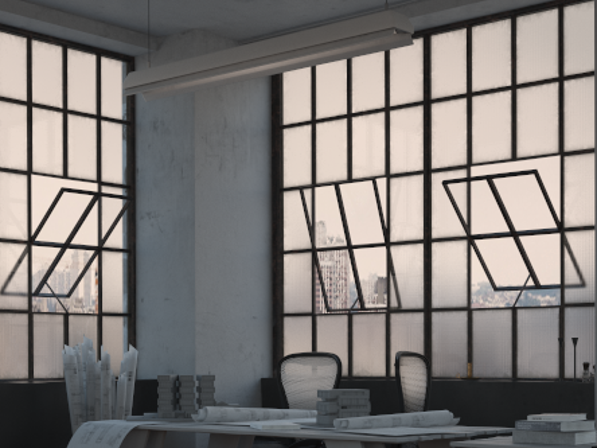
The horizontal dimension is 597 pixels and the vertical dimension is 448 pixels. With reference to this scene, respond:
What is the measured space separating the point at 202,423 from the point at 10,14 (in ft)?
9.42

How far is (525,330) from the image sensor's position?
7.45m

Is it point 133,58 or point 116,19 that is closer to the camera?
point 116,19

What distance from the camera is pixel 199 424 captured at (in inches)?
244

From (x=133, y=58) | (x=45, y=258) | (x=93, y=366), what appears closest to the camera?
(x=93, y=366)

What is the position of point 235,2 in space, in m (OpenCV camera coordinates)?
(-0.40, -1.37, 7.64)

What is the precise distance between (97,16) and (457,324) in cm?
306

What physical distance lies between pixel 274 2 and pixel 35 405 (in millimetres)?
2924

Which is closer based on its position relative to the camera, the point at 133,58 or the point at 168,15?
the point at 168,15

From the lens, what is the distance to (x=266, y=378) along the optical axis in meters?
8.44

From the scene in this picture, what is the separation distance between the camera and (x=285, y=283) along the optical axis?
8614mm

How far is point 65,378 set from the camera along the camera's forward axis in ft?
25.5

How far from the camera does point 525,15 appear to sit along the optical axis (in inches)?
302

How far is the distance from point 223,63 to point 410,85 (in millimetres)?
1919

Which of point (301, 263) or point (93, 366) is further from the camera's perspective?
point (301, 263)

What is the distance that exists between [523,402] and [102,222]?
2.96 meters

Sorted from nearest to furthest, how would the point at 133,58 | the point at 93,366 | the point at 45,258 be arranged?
the point at 93,366
the point at 45,258
the point at 133,58

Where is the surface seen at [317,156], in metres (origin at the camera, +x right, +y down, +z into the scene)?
(0.13, -0.46, 8.53)

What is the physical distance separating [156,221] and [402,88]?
6.14ft

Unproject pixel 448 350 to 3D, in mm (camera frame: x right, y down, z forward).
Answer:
(959, 816, 7758)

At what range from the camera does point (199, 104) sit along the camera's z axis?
26.8 ft

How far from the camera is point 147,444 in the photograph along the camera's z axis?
20.9 feet

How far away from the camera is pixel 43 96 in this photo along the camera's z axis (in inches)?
310
